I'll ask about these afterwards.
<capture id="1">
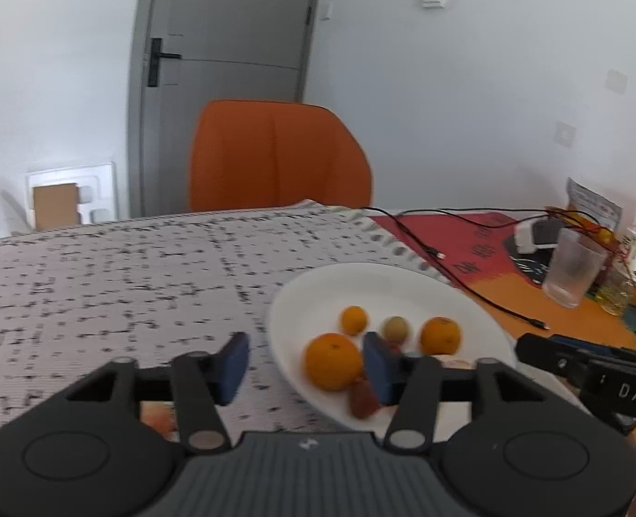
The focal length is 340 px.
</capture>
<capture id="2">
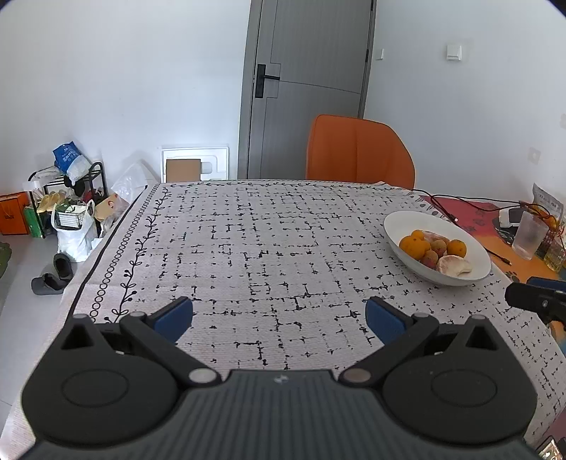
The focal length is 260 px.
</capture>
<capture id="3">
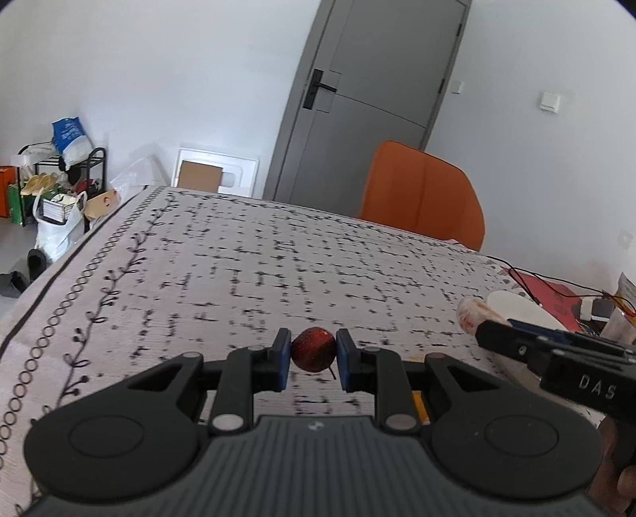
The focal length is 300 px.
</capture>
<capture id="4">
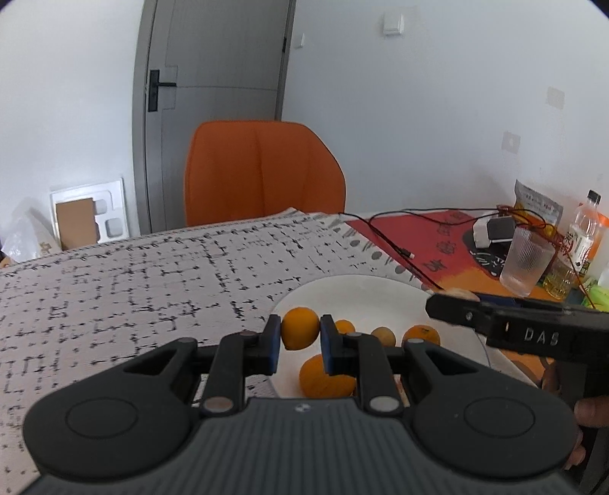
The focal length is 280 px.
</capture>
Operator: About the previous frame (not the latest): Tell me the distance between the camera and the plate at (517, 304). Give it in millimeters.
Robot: 347 mm
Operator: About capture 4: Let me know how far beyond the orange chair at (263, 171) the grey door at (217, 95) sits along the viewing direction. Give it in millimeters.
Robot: 607 mm
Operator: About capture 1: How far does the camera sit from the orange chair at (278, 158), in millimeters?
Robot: 800 mm
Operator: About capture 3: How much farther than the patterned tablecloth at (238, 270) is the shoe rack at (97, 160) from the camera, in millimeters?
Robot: 971 mm
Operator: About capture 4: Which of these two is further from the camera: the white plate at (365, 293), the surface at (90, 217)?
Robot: the surface at (90, 217)
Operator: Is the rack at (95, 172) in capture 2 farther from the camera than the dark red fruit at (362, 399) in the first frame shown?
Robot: yes
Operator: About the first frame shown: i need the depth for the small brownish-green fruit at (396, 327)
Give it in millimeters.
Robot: 280 mm
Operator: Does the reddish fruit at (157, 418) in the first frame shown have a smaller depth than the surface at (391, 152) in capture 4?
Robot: yes
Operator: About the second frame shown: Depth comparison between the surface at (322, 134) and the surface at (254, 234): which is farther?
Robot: the surface at (322, 134)
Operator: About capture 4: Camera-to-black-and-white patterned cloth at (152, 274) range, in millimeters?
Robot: 318 mm
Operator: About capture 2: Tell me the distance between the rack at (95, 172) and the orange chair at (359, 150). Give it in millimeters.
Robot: 1668 mm
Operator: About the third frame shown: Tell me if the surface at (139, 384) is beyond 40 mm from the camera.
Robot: yes
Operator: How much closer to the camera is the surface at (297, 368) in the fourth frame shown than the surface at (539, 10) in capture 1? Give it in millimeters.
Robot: 352 mm
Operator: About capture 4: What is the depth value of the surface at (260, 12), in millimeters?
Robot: 1191 mm
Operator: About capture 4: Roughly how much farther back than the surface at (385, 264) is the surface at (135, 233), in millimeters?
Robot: 1067 mm
